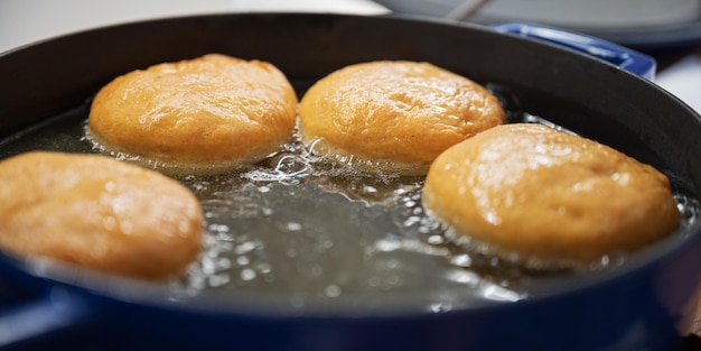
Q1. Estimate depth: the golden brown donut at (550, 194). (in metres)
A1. Approximately 0.380 m

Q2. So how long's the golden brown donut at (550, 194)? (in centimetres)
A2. Approximately 8.8 cm

